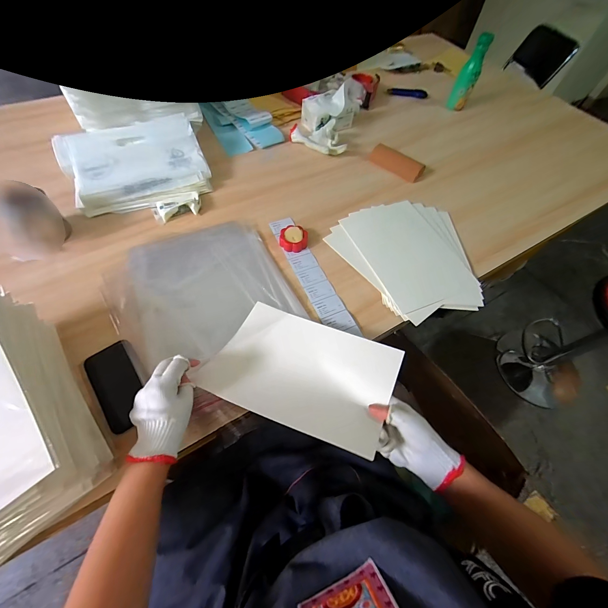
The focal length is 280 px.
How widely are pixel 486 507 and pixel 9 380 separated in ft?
2.033

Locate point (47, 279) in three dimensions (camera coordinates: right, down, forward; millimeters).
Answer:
(-502, -49, 557)

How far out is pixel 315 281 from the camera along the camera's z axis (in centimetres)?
61.9

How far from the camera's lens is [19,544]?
0.352 metres

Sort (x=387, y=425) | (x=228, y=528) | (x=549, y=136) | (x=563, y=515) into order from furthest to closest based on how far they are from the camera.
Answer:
(x=563, y=515) > (x=549, y=136) > (x=228, y=528) > (x=387, y=425)

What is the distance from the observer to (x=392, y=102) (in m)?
1.054

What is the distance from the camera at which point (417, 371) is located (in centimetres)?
99.5

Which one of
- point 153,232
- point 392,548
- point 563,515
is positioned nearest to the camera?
point 392,548

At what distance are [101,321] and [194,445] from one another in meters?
0.292

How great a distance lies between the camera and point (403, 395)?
3.611 ft

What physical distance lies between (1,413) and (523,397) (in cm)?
179.7

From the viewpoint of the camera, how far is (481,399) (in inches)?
55.39

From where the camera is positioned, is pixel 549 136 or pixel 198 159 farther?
pixel 549 136

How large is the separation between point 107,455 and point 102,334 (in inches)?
8.22

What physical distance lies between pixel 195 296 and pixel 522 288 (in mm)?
1681

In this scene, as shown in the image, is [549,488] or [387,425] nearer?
[387,425]

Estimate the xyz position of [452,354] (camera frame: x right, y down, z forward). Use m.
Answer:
(0.781, 0.264, 1.498)

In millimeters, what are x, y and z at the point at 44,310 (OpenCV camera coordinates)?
(-470, 11, 516)

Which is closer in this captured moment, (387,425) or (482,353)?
(387,425)

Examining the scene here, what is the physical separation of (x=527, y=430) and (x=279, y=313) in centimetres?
140.0

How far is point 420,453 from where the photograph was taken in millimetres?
386

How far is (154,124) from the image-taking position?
746 mm

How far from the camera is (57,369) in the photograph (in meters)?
0.442
